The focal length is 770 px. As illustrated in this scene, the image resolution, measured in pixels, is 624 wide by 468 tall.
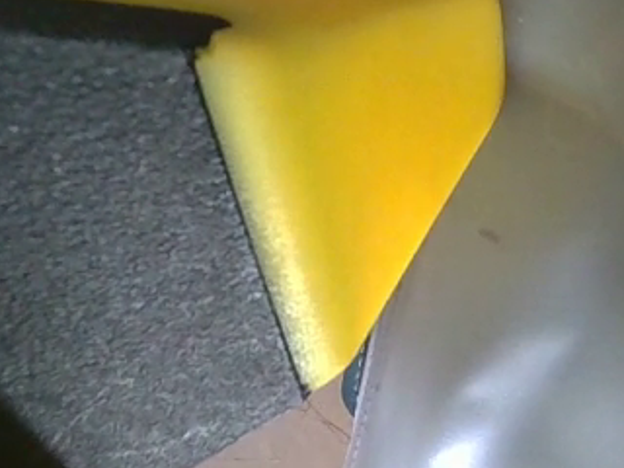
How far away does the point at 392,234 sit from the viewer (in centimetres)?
7.1

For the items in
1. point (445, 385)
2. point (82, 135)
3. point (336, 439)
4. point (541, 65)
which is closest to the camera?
point (82, 135)

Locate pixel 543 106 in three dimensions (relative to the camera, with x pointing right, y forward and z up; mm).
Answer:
(27, 88, 15)

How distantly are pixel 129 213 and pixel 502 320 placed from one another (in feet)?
0.20

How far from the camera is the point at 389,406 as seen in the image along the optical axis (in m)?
0.12

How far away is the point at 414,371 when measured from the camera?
11.6 centimetres

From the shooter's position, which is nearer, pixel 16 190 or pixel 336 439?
pixel 16 190

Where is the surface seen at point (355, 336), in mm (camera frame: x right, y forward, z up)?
(4, 70, -9)

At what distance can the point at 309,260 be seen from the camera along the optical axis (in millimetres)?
62

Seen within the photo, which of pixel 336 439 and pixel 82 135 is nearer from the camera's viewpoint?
pixel 82 135

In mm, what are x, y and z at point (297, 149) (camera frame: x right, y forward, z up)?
(-1, 57, 6)

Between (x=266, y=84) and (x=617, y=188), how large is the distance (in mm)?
50

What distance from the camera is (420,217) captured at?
74 mm

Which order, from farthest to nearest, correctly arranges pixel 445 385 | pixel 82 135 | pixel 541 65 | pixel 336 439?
pixel 336 439 > pixel 445 385 > pixel 541 65 > pixel 82 135

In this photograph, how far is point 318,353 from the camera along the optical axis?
0.07 meters

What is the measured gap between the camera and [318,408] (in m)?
0.16

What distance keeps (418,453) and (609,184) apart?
0.187 feet

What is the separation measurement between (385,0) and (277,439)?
0.429ft

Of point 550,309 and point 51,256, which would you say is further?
point 550,309

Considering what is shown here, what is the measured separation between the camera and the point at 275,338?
6.6cm

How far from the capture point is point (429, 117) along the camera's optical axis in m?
0.07

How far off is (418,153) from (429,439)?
6.2 cm
